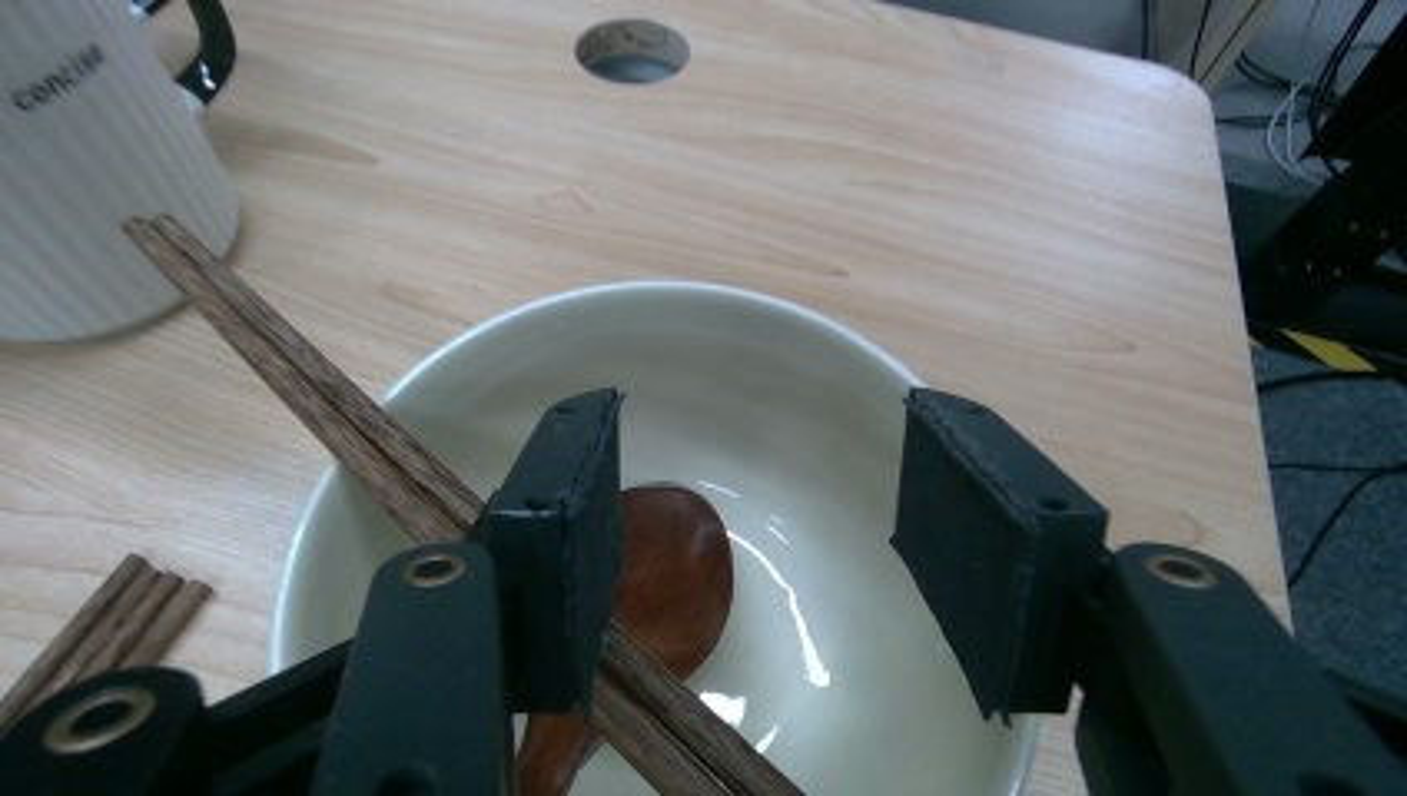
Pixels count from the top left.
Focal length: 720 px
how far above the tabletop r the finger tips About 84 mm
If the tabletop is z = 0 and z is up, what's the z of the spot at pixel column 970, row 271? About 0 mm
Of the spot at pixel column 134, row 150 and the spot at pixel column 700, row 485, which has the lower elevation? The spot at pixel column 700, row 485
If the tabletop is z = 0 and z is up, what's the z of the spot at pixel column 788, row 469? About 33 mm
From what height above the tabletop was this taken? About 181 mm
